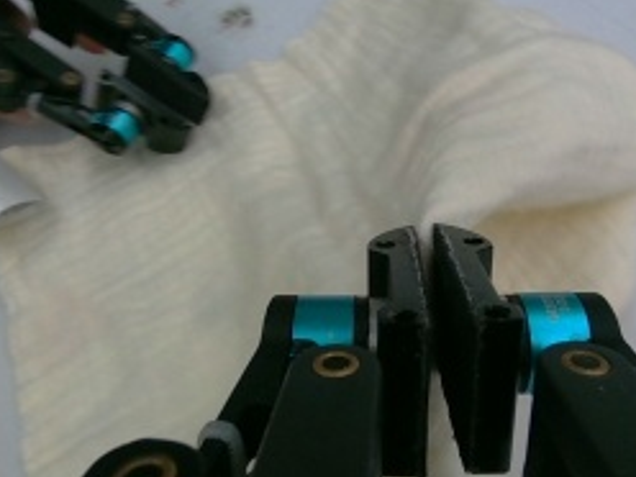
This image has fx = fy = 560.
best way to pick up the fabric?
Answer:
Pinch a raised fold and lift gently.
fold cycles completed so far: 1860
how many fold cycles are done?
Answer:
1860 fold cycles have been completed so far.
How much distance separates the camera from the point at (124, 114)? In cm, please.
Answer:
22.9 centimeters.
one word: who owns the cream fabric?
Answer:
Unknown
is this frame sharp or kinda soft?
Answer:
It's a bit soft and low-res, with the far parts looking blurry.
